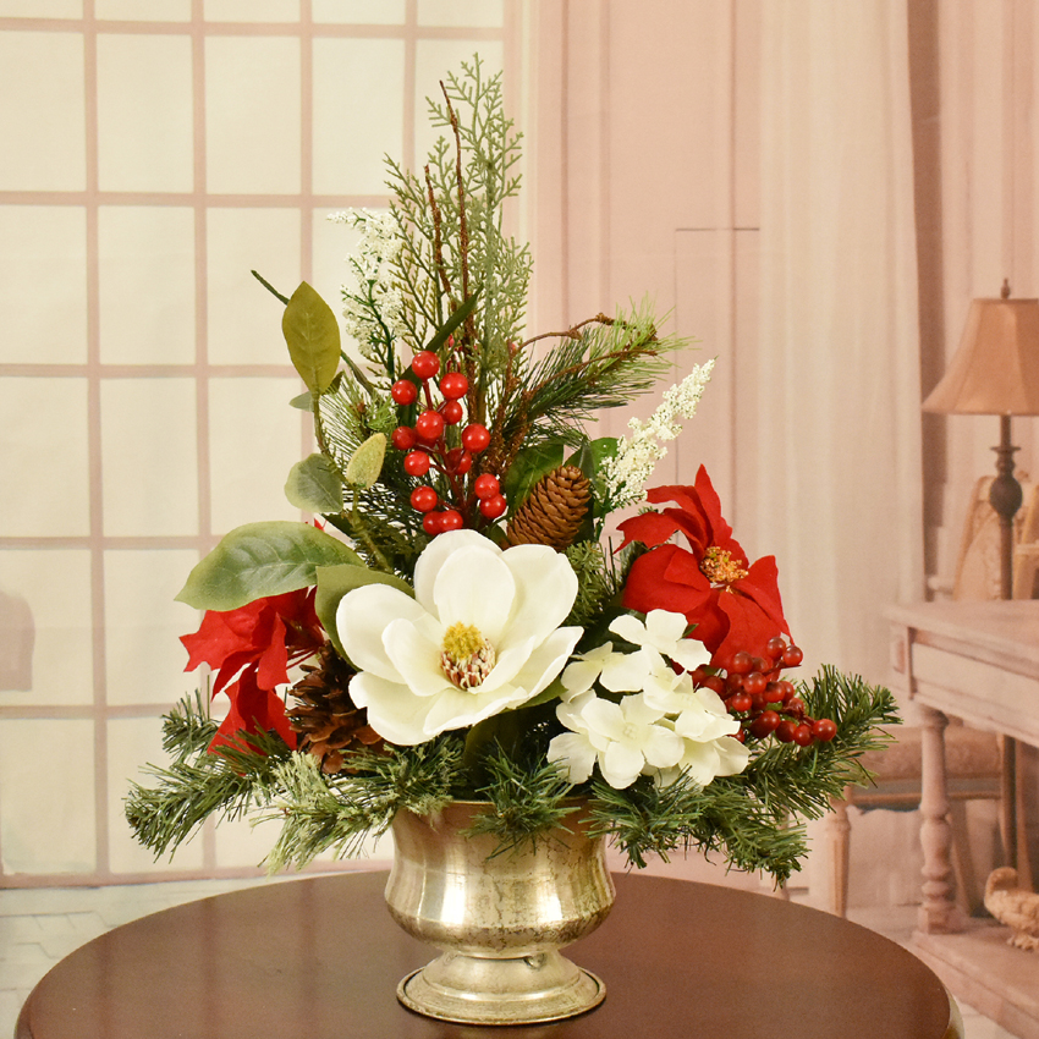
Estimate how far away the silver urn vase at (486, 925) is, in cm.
199.8
